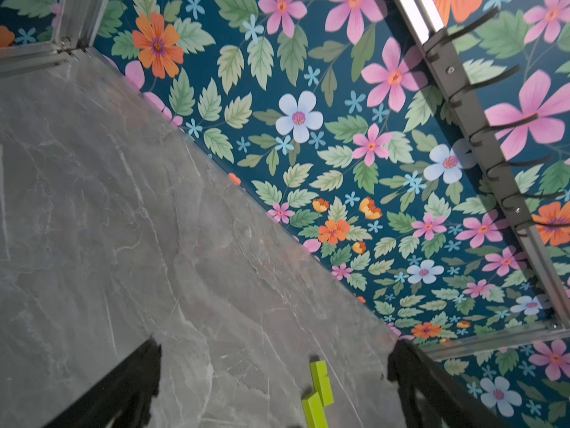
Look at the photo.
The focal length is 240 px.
The gripper must shift which way to line up with the lime-green block at (320, 372), left or right?
(A) left
(B) right
B

Distance the end effector must still advance to draw even with the lime-green block at (320, 372)?
(A) 192 mm
(B) 90 mm
(C) 411 mm
A

How much up-down offset separates the lime-green block at (320, 372) from the TCP's approach line in the tool frame?
(A) 323 mm down
(B) 323 mm up
A

